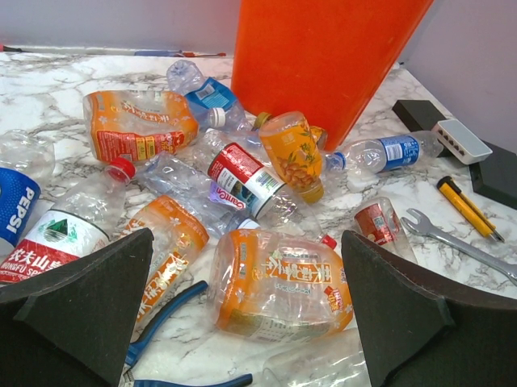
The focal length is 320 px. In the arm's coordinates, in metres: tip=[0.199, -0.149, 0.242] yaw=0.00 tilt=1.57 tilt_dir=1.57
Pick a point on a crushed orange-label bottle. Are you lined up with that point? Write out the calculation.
Crushed orange-label bottle: at (283, 282)
Going straight down, the gripper lands at: (203, 358)
Offset right in the picture ≈ 0.070 m
Offset up in the picture ≈ 0.061 m
Picture right, in the arm's axes = (cos(yaw), sin(yaw)) = (cos(0.00), sin(0.00)) = (1.000, 0.000)
Picture up, in the arm's axes = (-sin(yaw), cos(yaw)) = (0.000, 1.000)
Move = offset right * picture right + offset up * picture up = 0.070 * (1.000, 0.000) + 0.061 * (0.000, 1.000) = (0.070, 0.061) m
Target = tip + move = (0.199, -0.149) + (0.070, 0.061) = (0.269, -0.088) m
Distance to move = sqrt(0.070^2 + 0.061^2) = 0.093 m
Lined up (within 0.02 m)? 0.093 >= 0.02, so no
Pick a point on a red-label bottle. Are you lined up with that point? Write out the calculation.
Red-label bottle: at (384, 226)
Going straight down, the gripper lands at: (203, 358)
Offset right in the picture ≈ 0.216 m
Offset up in the picture ≈ 0.158 m
Picture right, in the arm's axes = (cos(yaw), sin(yaw)) = (cos(0.00), sin(0.00)) = (1.000, 0.000)
Picture up, in the arm's axes = (-sin(yaw), cos(yaw)) = (0.000, 1.000)
Move = offset right * picture right + offset up * picture up = 0.216 * (1.000, 0.000) + 0.158 * (0.000, 1.000) = (0.216, 0.158) m
Target = tip + move = (0.199, -0.149) + (0.216, 0.158) = (0.415, 0.009) m
Distance to move = sqrt(0.216^2 + 0.158^2) = 0.268 m
Lined up (within 0.02 m)? 0.268 >= 0.02, so no
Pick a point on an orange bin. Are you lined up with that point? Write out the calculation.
Orange bin: at (323, 56)
Going straight down, the gripper lands at: (203, 358)
Offset right in the picture ≈ 0.116 m
Offset up in the picture ≈ 0.365 m
Picture right, in the arm's axes = (cos(yaw), sin(yaw)) = (cos(0.00), sin(0.00)) = (1.000, 0.000)
Picture up, in the arm's axes = (-sin(yaw), cos(yaw)) = (0.000, 1.000)
Move = offset right * picture right + offset up * picture up = 0.116 * (1.000, 0.000) + 0.365 * (0.000, 1.000) = (0.116, 0.365) m
Target = tip + move = (0.199, -0.149) + (0.116, 0.365) = (0.315, 0.216) m
Distance to move = sqrt(0.116^2 + 0.365^2) = 0.383 m
Lined up (within 0.02 m)? 0.383 >= 0.02, so no
